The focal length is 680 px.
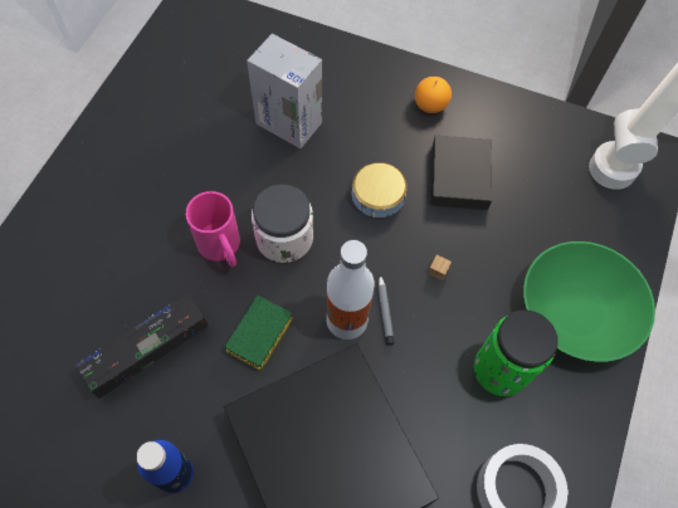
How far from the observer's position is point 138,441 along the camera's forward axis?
92.0 cm

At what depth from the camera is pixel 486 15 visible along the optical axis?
2274mm

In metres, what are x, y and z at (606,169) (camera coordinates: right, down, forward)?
(0.418, -0.133, 1.083)

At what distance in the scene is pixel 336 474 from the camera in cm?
86.1

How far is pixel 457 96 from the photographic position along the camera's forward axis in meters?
1.182

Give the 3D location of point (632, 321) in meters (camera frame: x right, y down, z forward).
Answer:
(0.414, 0.095, 0.987)

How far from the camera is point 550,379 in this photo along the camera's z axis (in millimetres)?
972

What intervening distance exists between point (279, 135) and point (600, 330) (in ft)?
1.900

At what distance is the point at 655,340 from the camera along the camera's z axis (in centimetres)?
180.3

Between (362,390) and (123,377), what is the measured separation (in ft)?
1.086

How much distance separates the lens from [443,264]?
1018 millimetres

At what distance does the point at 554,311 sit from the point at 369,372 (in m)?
0.298

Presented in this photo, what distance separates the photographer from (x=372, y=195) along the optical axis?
3.454ft

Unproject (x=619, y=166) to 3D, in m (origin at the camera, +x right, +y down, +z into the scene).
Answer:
(0.434, -0.136, 1.074)

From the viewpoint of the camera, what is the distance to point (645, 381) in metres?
1.755
